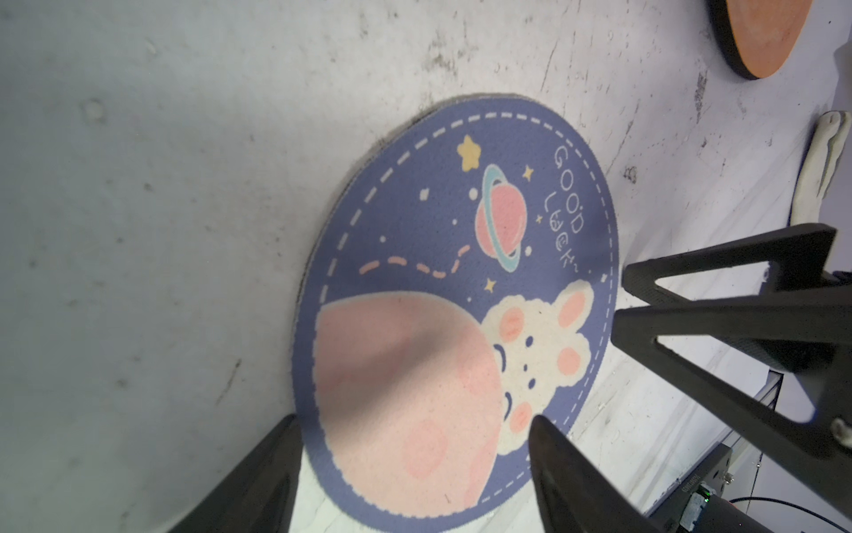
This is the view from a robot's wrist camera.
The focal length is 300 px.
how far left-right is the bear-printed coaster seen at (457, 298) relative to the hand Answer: 1.4 centimetres right
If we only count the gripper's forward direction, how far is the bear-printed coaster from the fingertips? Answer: 3.4 centimetres
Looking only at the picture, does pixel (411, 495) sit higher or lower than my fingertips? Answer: lower
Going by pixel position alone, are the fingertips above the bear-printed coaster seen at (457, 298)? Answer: no
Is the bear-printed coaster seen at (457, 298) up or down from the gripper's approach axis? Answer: up
